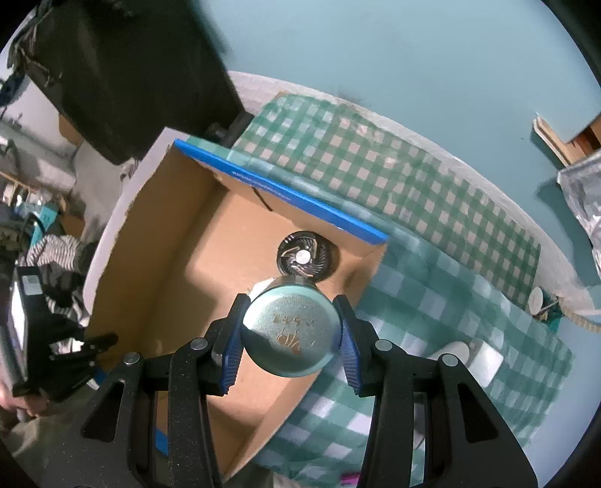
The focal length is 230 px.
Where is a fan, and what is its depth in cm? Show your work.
Pixel: (305, 255)
Edge pixels: (278, 248), (333, 261)
Apparent size = √((333 - 278)² + (261 - 248)²) = 57 px
Real size ≈ 6.2 cm
Distance from the camera = focal length × real size / apparent size = 230 × 6.2 / 57 = 25.0 cm
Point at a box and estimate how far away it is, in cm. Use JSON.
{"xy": [191, 236], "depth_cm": 29.9}
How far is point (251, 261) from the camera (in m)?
0.281
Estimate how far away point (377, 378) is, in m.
0.065
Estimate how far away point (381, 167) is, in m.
0.628
